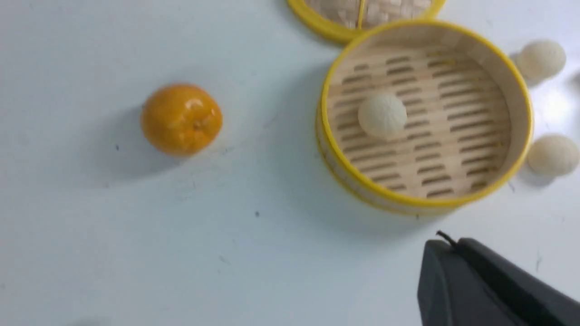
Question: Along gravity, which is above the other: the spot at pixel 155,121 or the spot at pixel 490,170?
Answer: The spot at pixel 155,121

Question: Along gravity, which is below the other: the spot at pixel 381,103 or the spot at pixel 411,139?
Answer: The spot at pixel 411,139

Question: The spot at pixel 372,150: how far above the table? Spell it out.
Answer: Four centimetres

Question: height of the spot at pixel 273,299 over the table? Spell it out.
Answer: Zero centimetres

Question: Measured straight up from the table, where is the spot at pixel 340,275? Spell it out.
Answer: Zero centimetres

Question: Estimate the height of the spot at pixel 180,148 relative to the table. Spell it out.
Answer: Five centimetres

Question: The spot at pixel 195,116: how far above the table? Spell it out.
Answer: Six centimetres

